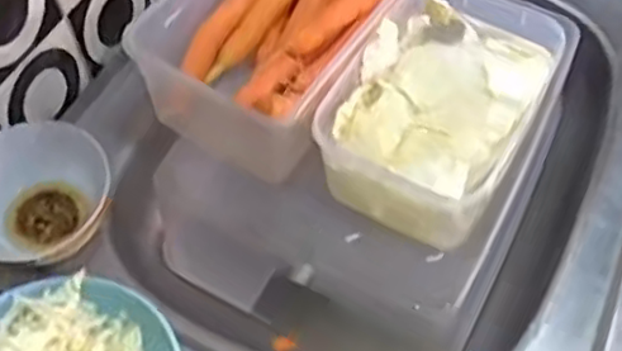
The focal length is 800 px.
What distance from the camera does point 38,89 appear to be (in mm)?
656

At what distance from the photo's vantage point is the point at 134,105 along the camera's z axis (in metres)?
0.700

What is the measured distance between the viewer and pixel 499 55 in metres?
0.620

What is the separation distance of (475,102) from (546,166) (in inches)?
3.74

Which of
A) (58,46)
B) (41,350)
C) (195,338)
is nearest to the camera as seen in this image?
(41,350)

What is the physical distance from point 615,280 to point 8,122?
48.9 centimetres

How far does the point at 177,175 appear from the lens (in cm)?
63.1

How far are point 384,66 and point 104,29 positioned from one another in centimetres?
25.6

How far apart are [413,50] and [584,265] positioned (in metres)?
0.214

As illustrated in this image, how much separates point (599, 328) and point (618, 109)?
0.663 feet

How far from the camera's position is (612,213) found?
0.637 metres

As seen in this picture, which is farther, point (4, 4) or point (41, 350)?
point (4, 4)

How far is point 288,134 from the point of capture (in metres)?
0.563

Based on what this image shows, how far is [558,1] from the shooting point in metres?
0.774

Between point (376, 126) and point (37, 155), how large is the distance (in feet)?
0.893

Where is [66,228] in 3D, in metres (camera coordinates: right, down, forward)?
(-0.189, 0.041, 0.628)

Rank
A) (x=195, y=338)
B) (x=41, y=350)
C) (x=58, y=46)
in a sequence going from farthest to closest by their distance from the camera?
(x=58, y=46) > (x=195, y=338) > (x=41, y=350)

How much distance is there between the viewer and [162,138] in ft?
2.239

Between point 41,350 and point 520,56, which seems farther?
point 520,56

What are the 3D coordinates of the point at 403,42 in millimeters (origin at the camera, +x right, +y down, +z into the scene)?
(75, -107, 634)

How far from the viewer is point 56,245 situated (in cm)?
59.1

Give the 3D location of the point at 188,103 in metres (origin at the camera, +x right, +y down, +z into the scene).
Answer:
(-0.090, -0.053, 0.587)

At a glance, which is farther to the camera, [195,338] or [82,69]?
[82,69]
